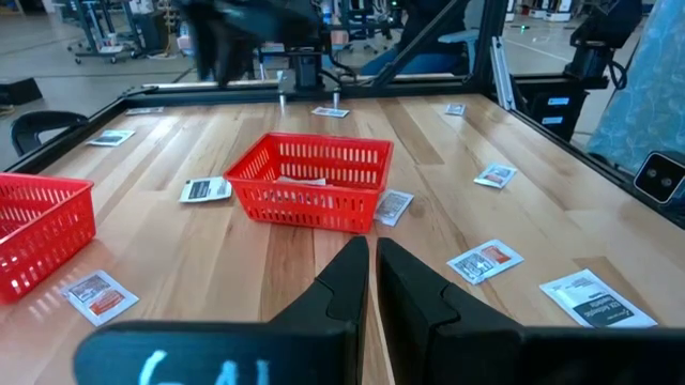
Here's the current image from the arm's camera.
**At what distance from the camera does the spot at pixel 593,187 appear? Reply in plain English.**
Estimated at 412 mm.

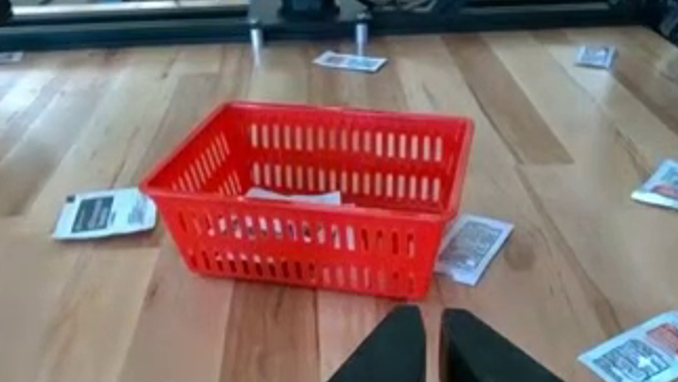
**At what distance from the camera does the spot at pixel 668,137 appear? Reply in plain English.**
Estimated at 492 mm.

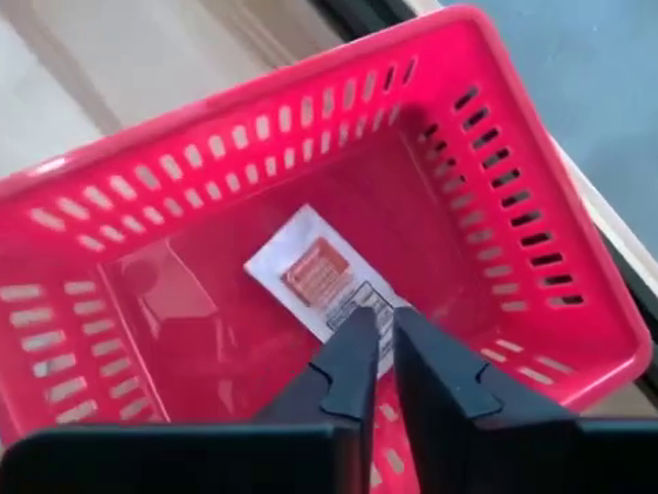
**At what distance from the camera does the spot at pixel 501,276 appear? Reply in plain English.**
Estimated at 157 mm.

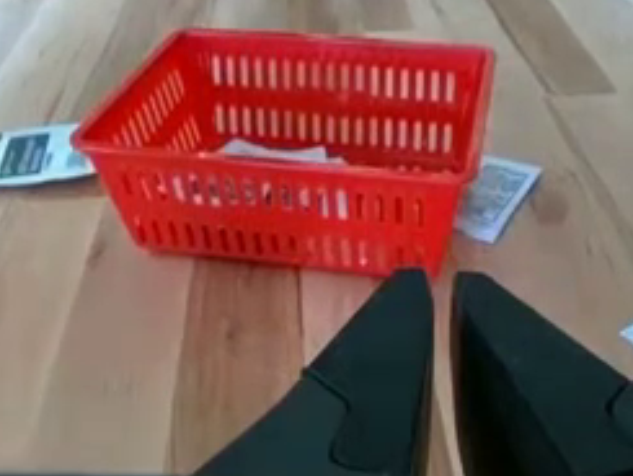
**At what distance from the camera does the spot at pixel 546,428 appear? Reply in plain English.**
Estimated at 69 mm.

